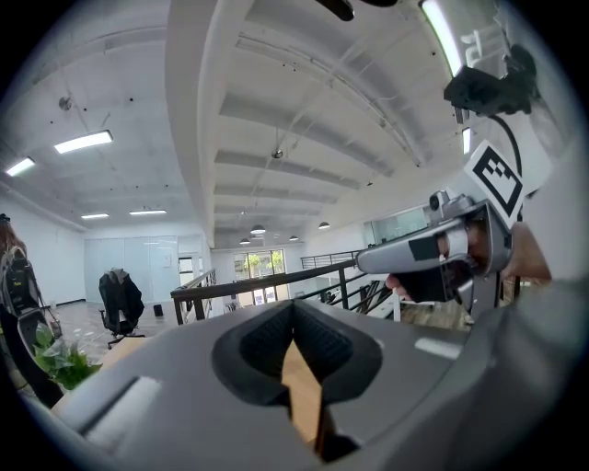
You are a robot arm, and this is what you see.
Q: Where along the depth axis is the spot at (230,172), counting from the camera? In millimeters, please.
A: The spot at (230,172) is at a depth of 3376 millimeters.
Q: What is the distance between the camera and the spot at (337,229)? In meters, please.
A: From where the picture was taken, the spot at (337,229) is about 6.060 meters away.
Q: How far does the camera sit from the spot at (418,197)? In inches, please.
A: From where the picture was taken, the spot at (418,197) is about 141.2 inches away.
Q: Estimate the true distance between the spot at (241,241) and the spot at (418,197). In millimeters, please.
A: distance from the spot at (241,241) to the spot at (418,197) is roughly 6973 millimeters
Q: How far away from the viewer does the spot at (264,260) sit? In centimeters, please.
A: The spot at (264,260) lies at roughly 606.2 centimeters from the camera.
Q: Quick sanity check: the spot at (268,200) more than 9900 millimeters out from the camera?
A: No.
